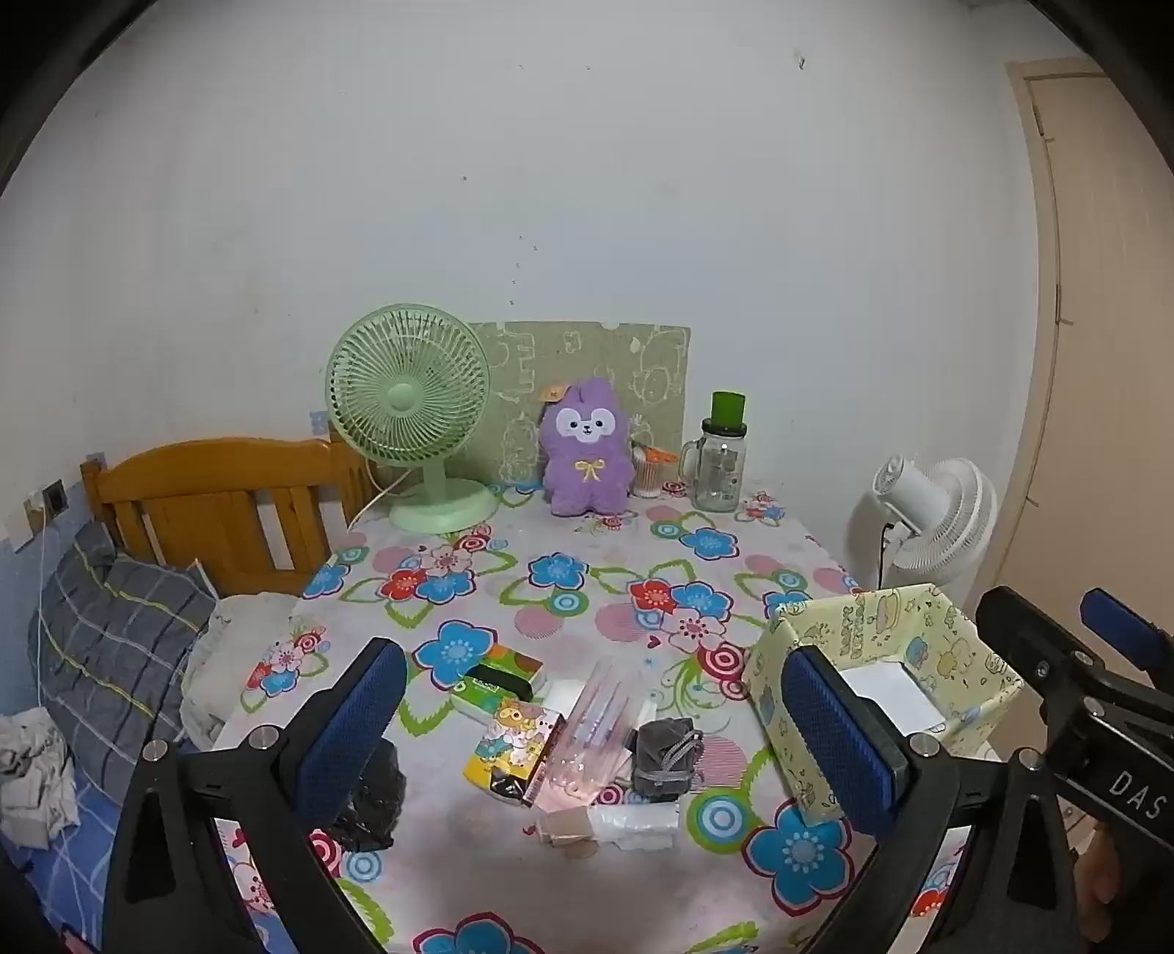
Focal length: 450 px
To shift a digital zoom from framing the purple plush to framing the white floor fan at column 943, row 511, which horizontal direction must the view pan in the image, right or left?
right

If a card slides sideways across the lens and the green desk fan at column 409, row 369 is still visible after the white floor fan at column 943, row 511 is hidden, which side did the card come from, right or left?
right

